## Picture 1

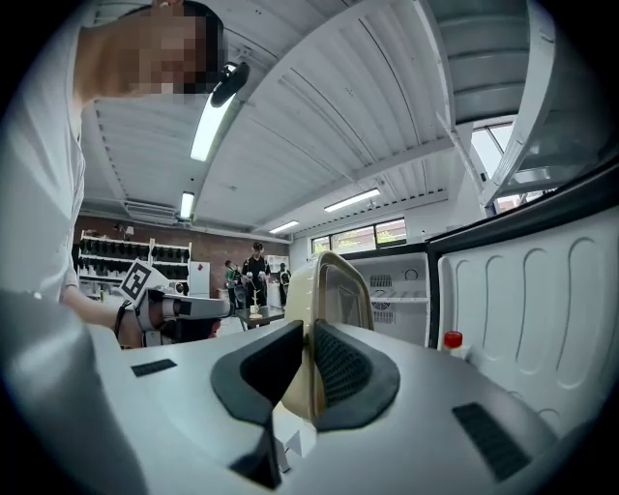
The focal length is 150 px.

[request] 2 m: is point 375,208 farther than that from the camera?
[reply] yes
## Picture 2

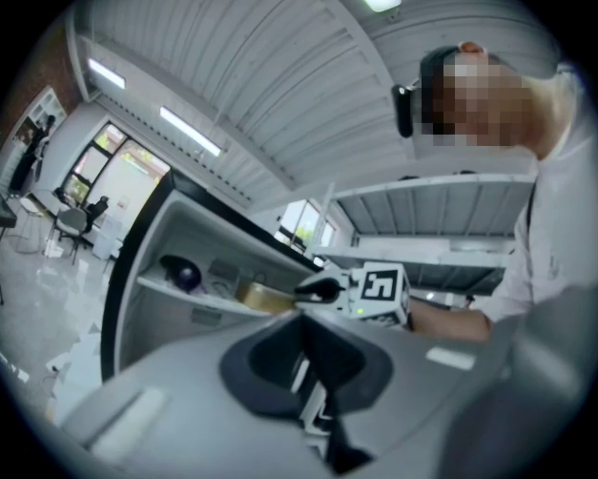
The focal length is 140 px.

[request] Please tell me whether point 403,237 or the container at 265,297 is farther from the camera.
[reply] Depth comparison of point 403,237 and the container at 265,297: the farther is point 403,237.
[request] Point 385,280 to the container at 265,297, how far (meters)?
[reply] Straight-line distance, point 385,280 to the container at 265,297: 0.20 m.
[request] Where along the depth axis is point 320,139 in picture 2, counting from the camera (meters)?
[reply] Point 320,139 in picture 2 sits 1.65 m from the camera.
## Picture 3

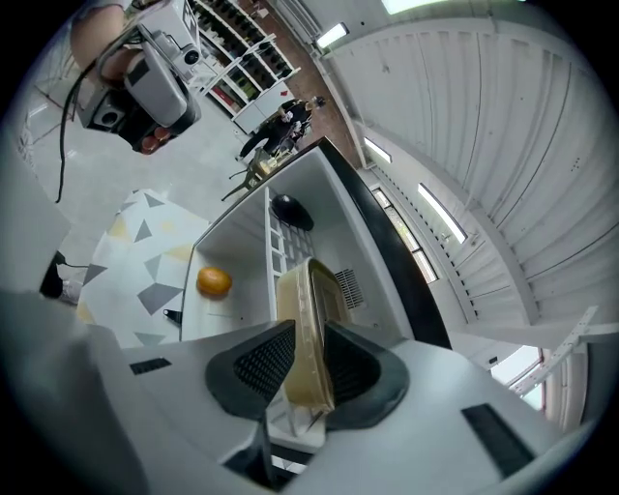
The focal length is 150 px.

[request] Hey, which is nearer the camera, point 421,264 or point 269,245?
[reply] Of point 421,264 and point 269,245, nearest the camera position is point 269,245.
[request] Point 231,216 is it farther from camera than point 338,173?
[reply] yes
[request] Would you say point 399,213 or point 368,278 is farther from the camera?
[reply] Measured from the camera, the farther of point 399,213 and point 368,278 is point 399,213.
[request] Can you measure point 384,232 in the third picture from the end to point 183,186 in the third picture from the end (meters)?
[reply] Point 183,186 in the third picture from the end lies at a distance from point 384,232 in the third picture from the end of about 4.99 m.
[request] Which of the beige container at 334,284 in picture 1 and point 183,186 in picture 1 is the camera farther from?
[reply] Between the beige container at 334,284 in picture 1 and point 183,186 in picture 1, the greater distance from the camera belongs to point 183,186 in picture 1.
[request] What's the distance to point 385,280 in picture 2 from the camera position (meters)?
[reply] Looking through the camera, point 385,280 in picture 2 is about 0.18 m away.
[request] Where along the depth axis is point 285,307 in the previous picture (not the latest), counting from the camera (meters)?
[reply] From where the picture was taken, point 285,307 in the previous picture (not the latest) is about 0.27 m away.
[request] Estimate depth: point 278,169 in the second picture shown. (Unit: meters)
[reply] Point 278,169 in the second picture shown is at a depth of 2.37 m.
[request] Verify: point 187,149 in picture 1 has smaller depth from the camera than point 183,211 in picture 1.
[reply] yes
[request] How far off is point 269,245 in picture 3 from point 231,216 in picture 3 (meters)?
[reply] As the crow flies, point 231,216 in picture 3 to point 269,245 in picture 3 is 0.19 m.
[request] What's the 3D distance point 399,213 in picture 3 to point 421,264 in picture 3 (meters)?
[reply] A straight line from point 399,213 in picture 3 to point 421,264 in picture 3 would be 1.58 m long.
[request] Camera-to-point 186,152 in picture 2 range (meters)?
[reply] Looking through the camera, point 186,152 in picture 2 is about 2.67 m away.
